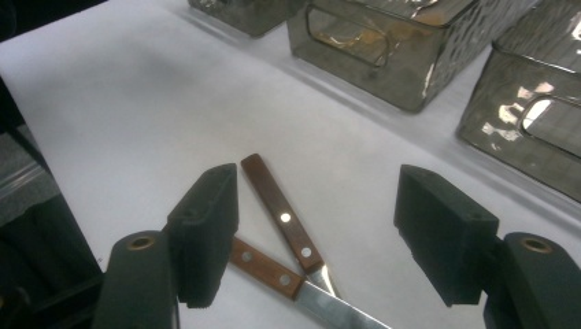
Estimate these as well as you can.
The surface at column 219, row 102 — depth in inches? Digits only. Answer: 11.2
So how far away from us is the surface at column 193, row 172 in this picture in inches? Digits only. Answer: 9.3
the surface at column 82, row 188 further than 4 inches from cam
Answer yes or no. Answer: yes
